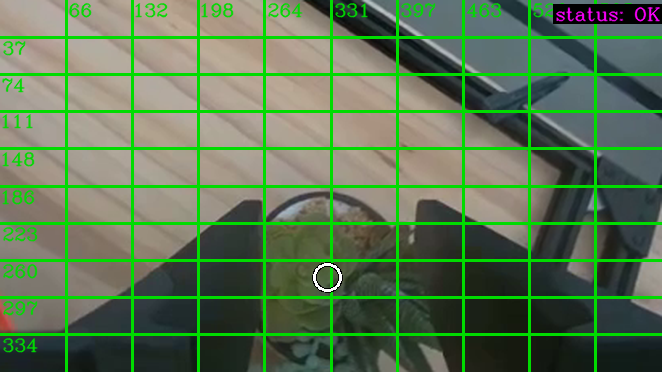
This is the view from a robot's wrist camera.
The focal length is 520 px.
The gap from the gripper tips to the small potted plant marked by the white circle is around 189 mm.
